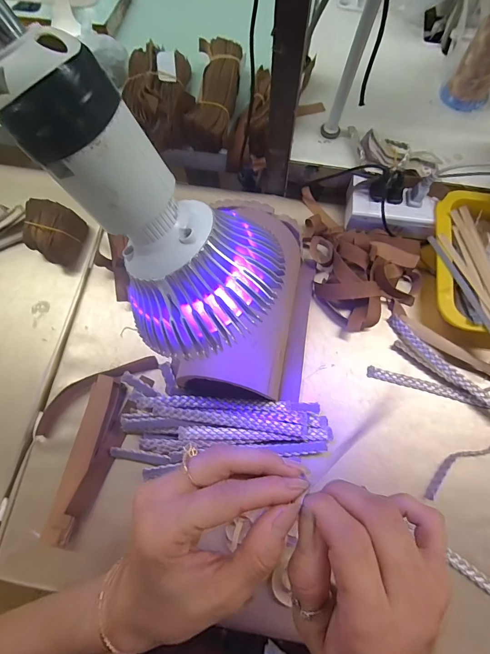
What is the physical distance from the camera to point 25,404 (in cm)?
42.4

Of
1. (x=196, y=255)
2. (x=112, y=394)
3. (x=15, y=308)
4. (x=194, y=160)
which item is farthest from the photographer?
(x=194, y=160)

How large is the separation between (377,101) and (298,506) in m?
0.585

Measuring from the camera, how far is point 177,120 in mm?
457

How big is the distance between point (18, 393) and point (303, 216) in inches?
17.43

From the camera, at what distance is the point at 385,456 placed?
1.285ft

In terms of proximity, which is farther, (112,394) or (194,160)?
(194,160)

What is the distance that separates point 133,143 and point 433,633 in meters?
0.237

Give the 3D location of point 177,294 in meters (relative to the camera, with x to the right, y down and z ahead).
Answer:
(-0.031, -0.015, 0.156)

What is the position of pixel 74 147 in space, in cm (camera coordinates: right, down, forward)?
(-5.5, -5.7, 11.0)

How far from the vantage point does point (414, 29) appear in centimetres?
58.0

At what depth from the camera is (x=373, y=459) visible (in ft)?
1.282

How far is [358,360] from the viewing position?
432mm

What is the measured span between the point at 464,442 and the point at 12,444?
1.738 ft

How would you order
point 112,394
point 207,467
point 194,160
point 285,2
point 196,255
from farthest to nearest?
1. point 194,160
2. point 112,394
3. point 285,2
4. point 207,467
5. point 196,255

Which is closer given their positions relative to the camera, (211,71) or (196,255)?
(196,255)

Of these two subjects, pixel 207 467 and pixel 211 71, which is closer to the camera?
pixel 207 467

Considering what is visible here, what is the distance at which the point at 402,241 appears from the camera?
450 millimetres

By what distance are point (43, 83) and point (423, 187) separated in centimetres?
46.0

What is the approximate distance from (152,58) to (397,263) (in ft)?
1.504

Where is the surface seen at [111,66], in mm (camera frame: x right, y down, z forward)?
(-199, -389, 514)

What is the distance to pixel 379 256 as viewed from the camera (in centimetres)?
43.6

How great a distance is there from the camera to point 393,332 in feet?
1.454
